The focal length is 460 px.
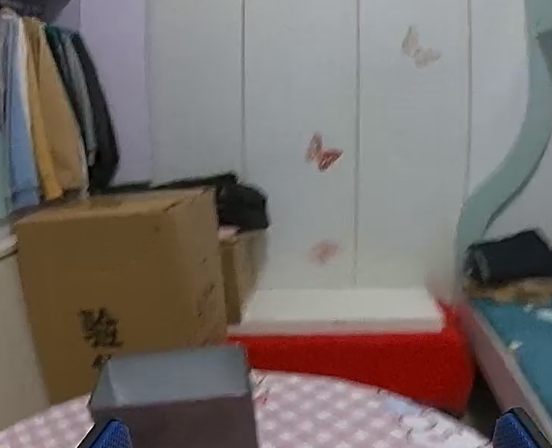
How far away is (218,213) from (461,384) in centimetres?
95.8

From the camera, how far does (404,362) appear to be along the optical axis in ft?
4.50

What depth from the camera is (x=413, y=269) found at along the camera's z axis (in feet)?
5.54

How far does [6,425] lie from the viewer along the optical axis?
0.93 m

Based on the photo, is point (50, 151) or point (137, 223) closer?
point (137, 223)

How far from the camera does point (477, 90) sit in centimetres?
152.5

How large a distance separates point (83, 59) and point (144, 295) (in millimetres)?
928

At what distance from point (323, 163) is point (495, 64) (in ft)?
2.42

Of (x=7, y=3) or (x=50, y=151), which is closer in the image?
(x=50, y=151)

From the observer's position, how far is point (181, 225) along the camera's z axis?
3.333 ft

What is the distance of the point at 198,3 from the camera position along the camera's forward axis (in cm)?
158.2

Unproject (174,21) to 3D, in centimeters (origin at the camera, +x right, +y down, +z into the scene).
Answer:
(-38.2, -76.5, 160.2)

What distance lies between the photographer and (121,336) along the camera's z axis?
1.05 metres

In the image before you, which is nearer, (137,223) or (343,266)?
(137,223)

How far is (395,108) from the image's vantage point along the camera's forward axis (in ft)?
5.19

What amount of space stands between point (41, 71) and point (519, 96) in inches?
62.61

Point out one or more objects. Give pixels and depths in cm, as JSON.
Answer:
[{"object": "cardboard carton", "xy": [124, 275], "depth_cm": 100.7}]

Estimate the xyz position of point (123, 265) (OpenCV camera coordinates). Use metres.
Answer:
(-0.341, 0.085, 1.000)
